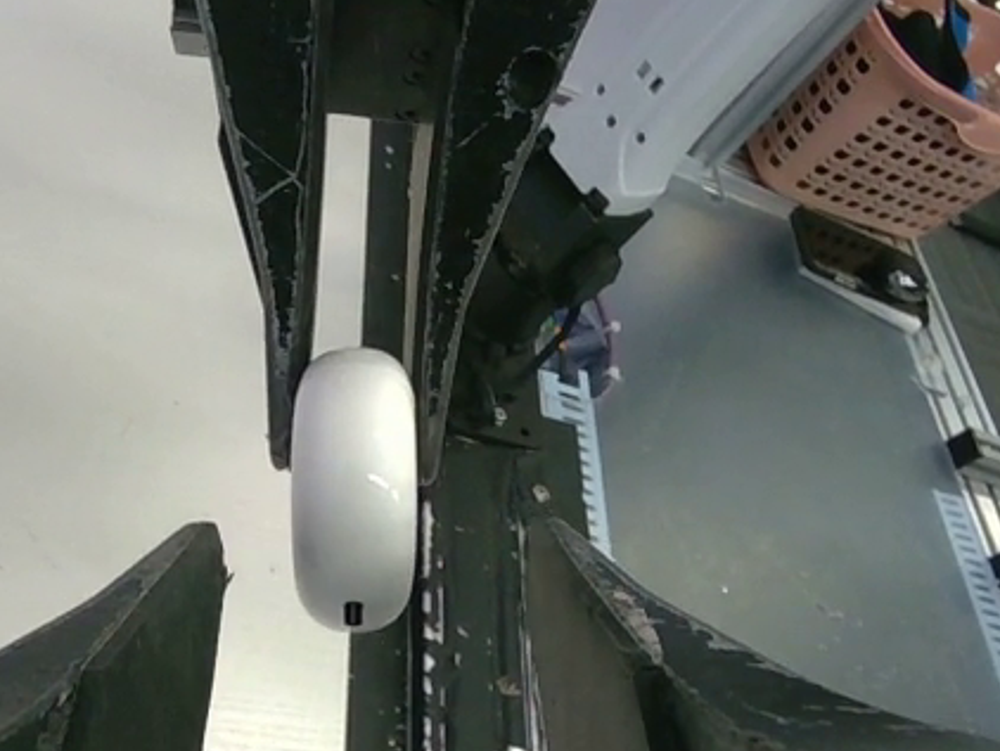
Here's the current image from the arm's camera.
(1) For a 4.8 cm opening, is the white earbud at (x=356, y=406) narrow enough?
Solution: yes
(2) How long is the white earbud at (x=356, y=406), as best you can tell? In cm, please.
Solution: 4.6 cm
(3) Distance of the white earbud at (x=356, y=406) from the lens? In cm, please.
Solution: 14.8 cm
